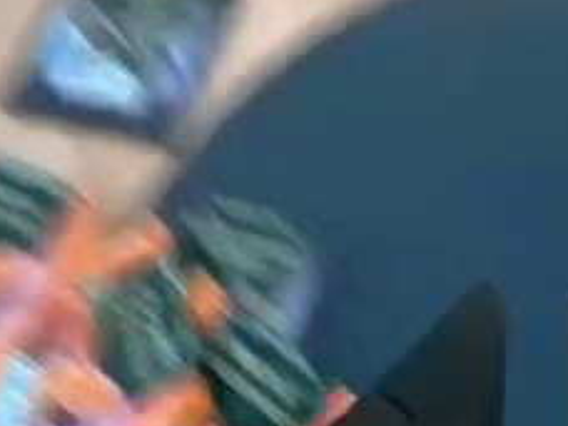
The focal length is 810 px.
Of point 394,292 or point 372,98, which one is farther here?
point 372,98

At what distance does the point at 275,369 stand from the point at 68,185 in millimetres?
94

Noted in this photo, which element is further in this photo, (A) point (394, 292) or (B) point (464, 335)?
(A) point (394, 292)

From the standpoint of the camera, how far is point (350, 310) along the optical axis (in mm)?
260

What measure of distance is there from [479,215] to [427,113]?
4.4 cm

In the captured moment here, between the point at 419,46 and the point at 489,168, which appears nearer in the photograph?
the point at 489,168

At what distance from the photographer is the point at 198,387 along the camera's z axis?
0.814ft

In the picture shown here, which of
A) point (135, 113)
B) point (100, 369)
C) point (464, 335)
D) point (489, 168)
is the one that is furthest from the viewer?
point (135, 113)

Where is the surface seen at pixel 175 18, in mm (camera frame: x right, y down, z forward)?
(-38, -72, 315)

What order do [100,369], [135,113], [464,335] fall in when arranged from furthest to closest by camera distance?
[135,113] → [100,369] → [464,335]

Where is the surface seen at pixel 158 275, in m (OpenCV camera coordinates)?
(-0.038, 0.019, 0.268)

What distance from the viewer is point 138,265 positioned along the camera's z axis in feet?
0.887

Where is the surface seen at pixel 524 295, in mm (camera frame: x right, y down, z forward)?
(78, 27, 254)

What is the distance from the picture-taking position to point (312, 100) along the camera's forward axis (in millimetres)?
295

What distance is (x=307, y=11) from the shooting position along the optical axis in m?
0.313

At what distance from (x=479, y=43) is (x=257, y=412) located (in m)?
0.155

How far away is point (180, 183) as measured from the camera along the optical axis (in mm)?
287

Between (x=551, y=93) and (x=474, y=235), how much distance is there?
0.064 meters

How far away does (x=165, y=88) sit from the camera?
0.993ft

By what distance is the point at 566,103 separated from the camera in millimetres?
282

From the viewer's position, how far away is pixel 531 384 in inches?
9.51
